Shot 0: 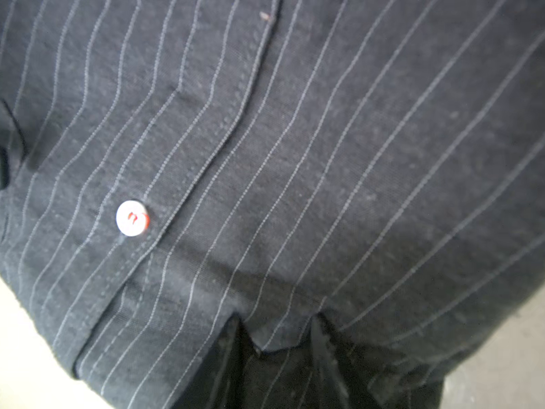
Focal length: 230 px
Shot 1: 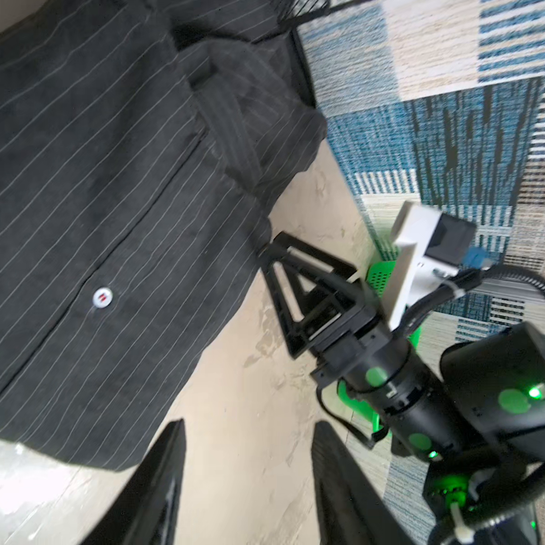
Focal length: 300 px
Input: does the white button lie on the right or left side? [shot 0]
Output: left
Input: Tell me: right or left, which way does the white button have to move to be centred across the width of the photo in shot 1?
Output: right
